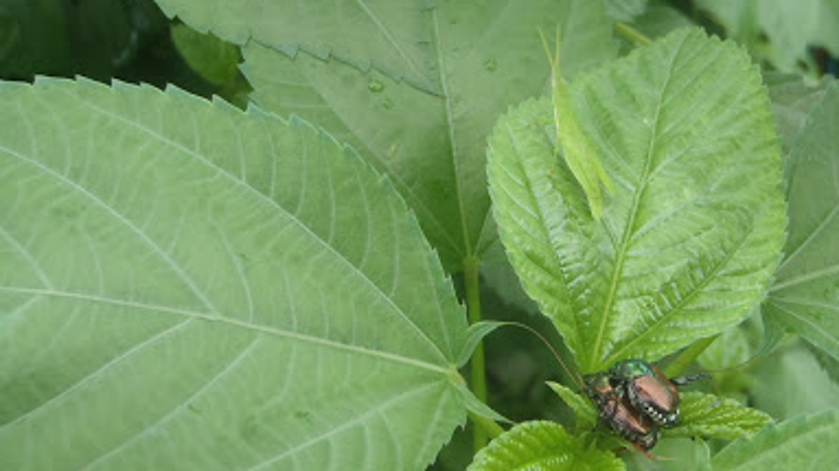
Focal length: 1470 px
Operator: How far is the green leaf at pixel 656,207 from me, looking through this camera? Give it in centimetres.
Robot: around 20.5 cm
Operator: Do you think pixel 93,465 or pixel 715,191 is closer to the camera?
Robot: pixel 93,465
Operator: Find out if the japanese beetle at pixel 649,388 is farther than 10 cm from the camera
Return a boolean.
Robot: true
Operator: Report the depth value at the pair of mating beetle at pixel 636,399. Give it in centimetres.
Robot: around 19.9 cm
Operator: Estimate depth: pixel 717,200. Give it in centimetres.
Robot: around 20.5 cm
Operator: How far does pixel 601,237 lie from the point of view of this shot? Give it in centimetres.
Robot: around 20.5 cm
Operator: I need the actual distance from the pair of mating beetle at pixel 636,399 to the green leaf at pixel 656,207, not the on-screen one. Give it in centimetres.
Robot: around 2.7 cm
